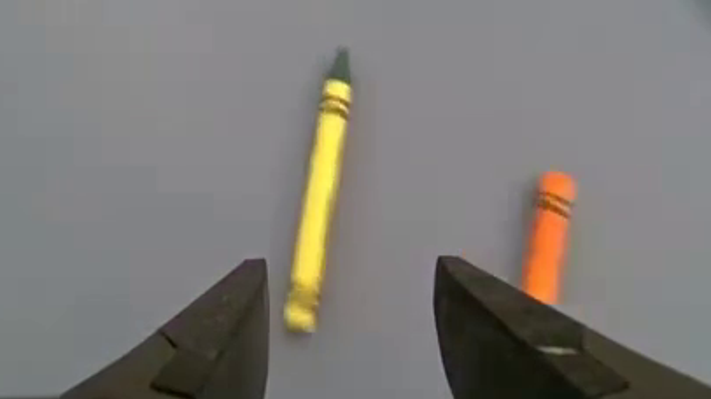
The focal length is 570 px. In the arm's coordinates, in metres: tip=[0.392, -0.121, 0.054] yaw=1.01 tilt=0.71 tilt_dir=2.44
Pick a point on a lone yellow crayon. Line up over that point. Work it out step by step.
Lone yellow crayon: at (319, 189)
Spot straight below the gripper: (310, 327)
Error right in the picture: about 0.002 m
Error up in the picture: about 0.040 m
Picture right, in the arm's axes = (cos(yaw), sin(yaw)) = (cos(1.01), sin(1.01)) = (0.532, 0.847)
Picture up, in the arm's axes = (-sin(yaw), cos(yaw)) = (-0.847, 0.532)
Move = error right * picture right + error up * picture up = 0.002 * (0.532, 0.847) + 0.040 * (-0.847, 0.532) = (-0.033, 0.023) m
New position = tip + move = (0.392, -0.121) + (-0.033, 0.023) = (0.359, -0.098) m
Distance to move = sqrt((-0.033)^2 + 0.023^2) = 0.040 m
Already lined up (within 0.02 m)? 0.040 >= 0.02, so no
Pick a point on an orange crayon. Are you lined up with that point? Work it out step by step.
Orange crayon: at (543, 237)
Spot straight below the gripper: (310, 327)
Error right in the picture: about 0.075 m
Error up in the picture: about 0.029 m
Picture right, in the arm's axes = (cos(yaw), sin(yaw)) = (cos(1.01), sin(1.01)) = (0.532, 0.847)
Picture up, in the arm's axes = (-sin(yaw), cos(yaw)) = (-0.847, 0.532)
Move = error right * picture right + error up * picture up = 0.075 * (0.532, 0.847) + 0.029 * (-0.847, 0.532) = (0.015, 0.079) m
New position = tip + move = (0.392, -0.121) + (0.015, 0.079) = (0.407, -0.042) m
Distance to move = sqrt(0.015^2 + 0.079^2) = 0.080 m
Lined up (within 0.02 m)? 0.080 >= 0.02, so no
